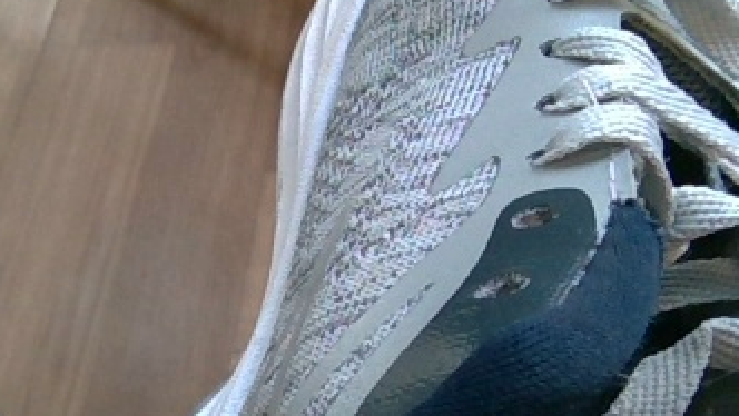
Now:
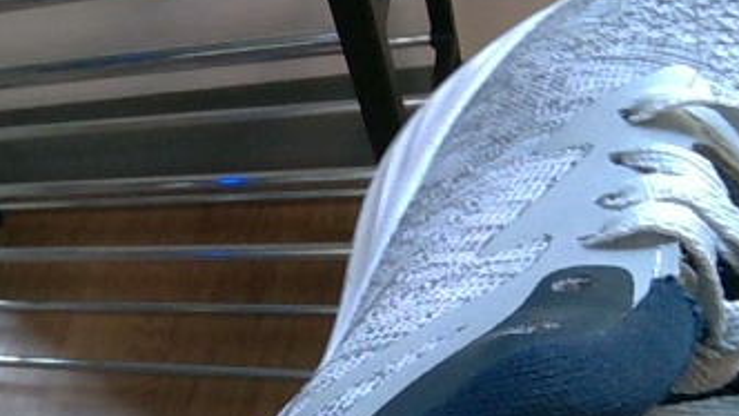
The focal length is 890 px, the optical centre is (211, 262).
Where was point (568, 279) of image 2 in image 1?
moved
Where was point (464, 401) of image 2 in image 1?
on the gripper
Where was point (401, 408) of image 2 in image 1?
on the gripper
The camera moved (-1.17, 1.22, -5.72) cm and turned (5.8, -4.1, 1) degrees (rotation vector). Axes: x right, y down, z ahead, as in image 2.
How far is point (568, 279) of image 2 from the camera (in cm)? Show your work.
Match in image 1: it moved, so can't triangulate
Depth: about 9.7 cm
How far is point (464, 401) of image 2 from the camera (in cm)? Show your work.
Match in image 1: it moves with the camera, so can't triangulate
Depth: about 7.8 cm
